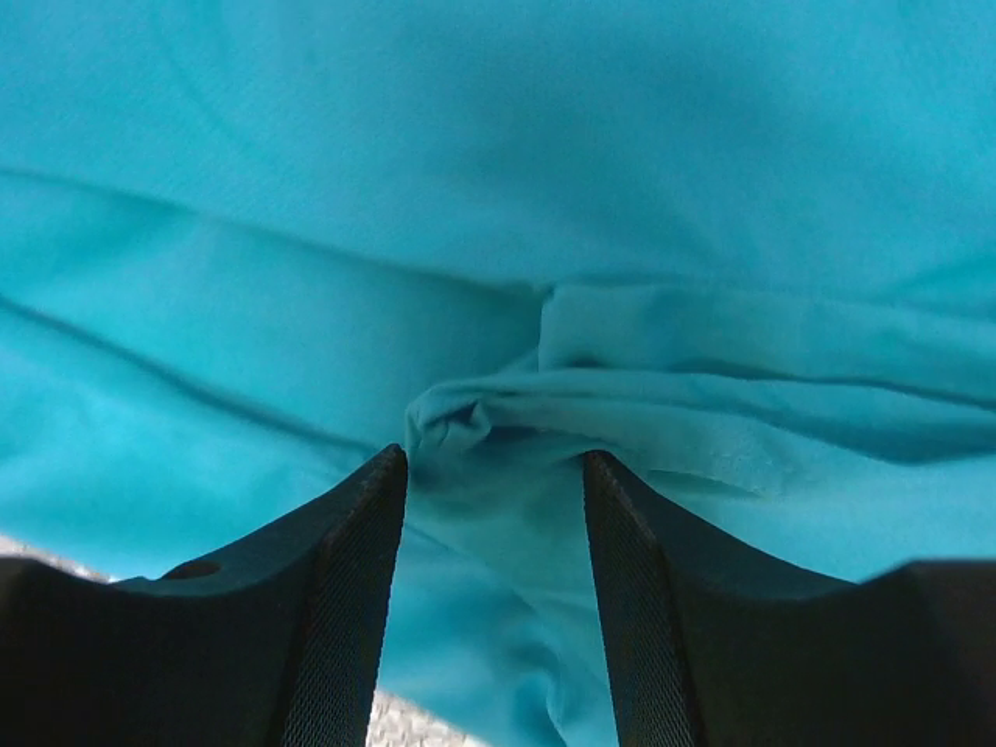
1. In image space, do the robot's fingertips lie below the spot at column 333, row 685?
No
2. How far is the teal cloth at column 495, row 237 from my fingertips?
Approximately 5.3 cm
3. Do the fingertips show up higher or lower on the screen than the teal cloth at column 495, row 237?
Lower
